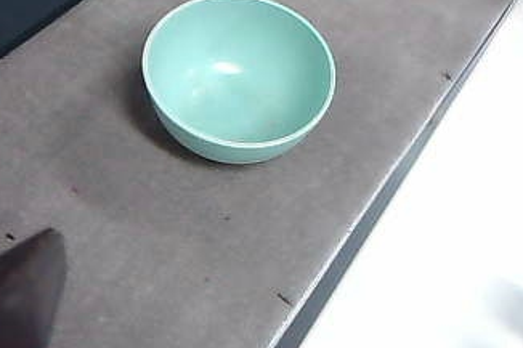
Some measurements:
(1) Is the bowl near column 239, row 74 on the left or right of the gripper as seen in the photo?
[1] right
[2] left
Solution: [2] left
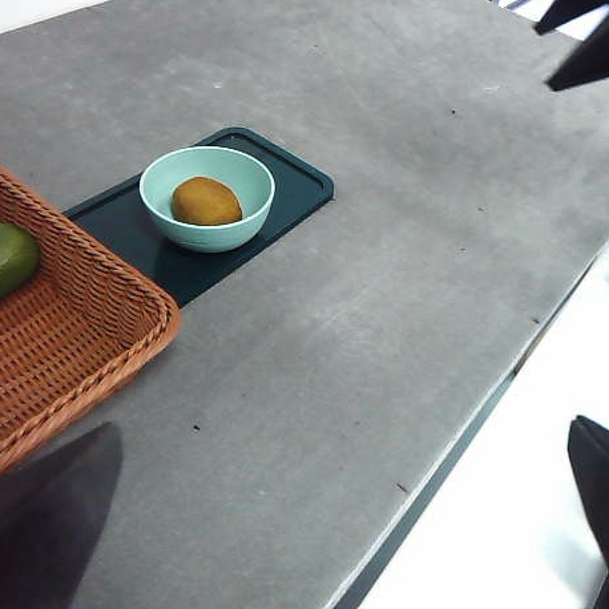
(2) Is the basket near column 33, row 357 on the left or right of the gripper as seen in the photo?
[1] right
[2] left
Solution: [2] left
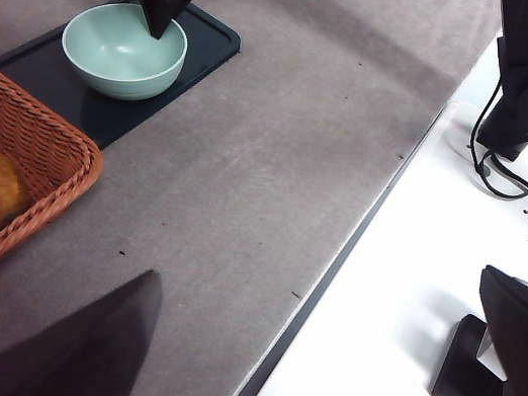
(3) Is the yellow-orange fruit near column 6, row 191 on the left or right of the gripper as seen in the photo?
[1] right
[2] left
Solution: [2] left
